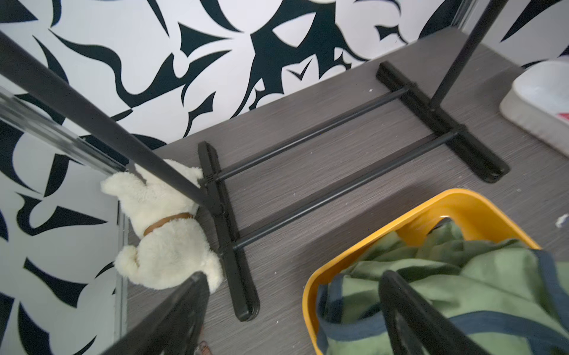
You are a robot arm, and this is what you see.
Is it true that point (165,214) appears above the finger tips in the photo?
yes
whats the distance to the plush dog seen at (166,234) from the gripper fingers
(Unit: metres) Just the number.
0.339
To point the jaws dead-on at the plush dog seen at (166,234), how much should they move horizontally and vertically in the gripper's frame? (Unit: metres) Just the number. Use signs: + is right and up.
(-0.217, -0.163)
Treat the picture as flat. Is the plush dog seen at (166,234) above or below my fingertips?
above
